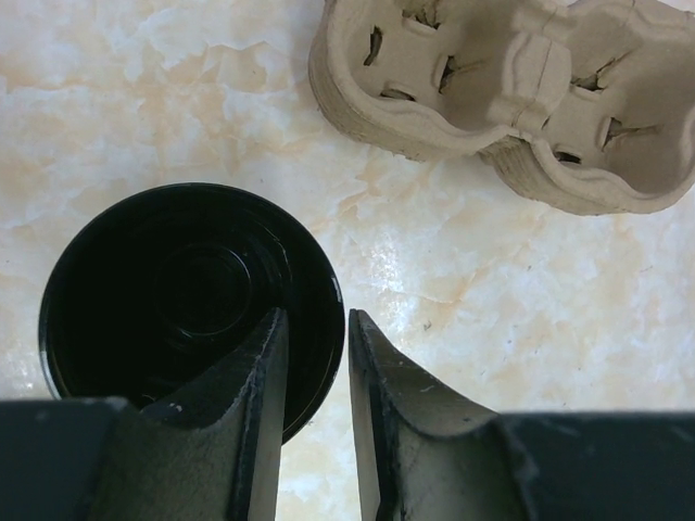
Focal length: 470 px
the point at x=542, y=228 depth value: 34 cm
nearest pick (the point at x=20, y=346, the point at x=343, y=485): the point at x=20, y=346
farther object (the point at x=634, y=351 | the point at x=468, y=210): the point at x=634, y=351
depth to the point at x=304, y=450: 30 cm
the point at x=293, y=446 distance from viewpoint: 30 cm
